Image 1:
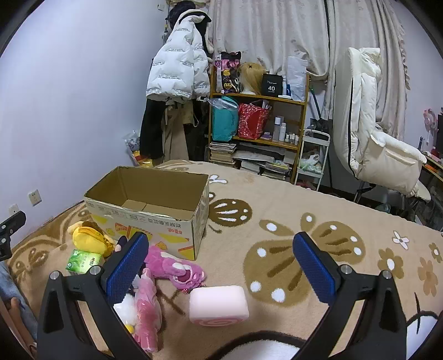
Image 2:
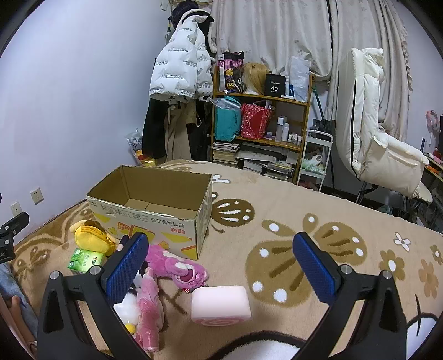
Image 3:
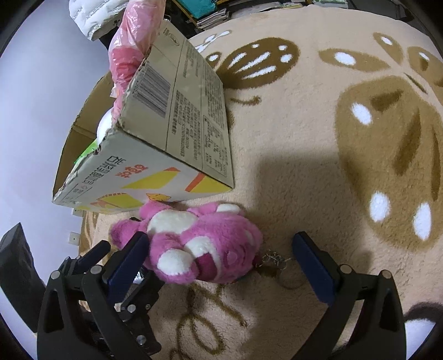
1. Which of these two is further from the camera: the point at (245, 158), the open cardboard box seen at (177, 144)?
the point at (245, 158)
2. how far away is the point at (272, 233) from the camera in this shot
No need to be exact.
5 inches
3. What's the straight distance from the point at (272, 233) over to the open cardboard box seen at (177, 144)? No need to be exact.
3 inches
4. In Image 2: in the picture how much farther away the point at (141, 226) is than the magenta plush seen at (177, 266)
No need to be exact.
2 inches
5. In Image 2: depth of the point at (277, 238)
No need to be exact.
14 inches
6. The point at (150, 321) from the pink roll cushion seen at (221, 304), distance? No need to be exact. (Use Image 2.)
4 inches
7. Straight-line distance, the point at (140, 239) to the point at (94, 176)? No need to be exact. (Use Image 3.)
2 inches
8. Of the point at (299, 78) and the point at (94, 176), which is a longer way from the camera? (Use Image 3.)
the point at (299, 78)
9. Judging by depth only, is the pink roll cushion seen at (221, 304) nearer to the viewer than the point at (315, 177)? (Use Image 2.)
yes
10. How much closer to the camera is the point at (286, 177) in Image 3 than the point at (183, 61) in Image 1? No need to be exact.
29 inches
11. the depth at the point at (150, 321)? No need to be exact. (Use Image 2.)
6 inches
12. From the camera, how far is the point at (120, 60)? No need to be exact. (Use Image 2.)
35 inches
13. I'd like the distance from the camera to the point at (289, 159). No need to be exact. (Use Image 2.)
48 inches
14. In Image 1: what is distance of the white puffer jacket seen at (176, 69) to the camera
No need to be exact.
34 inches
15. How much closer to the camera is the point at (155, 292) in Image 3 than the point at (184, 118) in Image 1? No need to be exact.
44 inches
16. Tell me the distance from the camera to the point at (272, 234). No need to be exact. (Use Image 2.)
15 inches
